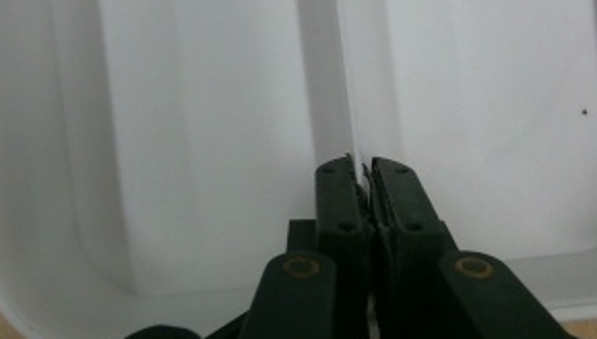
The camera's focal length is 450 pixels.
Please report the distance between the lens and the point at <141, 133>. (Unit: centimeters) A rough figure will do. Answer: It's about 18 centimeters away.
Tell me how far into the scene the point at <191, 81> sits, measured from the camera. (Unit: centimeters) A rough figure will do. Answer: 18 centimeters, roughly.
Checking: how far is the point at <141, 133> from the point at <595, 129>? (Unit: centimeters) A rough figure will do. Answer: I get 19 centimeters.
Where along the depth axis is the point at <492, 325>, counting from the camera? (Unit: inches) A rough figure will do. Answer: Looks like 2 inches.
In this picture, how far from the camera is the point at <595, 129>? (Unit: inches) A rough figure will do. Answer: 7 inches from the camera.
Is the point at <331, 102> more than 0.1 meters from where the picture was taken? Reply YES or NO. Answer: YES.
